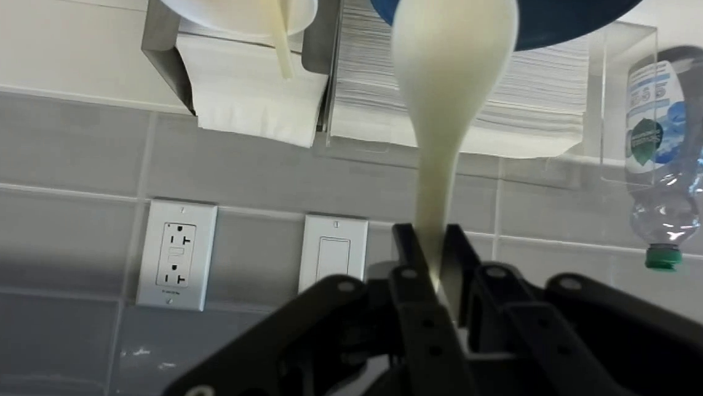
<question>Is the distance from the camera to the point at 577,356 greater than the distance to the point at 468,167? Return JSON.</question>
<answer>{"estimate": false}</answer>
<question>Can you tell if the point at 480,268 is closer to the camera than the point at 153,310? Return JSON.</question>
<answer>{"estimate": true}</answer>
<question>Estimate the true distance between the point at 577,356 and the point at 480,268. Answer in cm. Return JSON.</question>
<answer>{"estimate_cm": 4.4}</answer>
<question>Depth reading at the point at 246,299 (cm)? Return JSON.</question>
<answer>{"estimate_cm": 47.8}</answer>
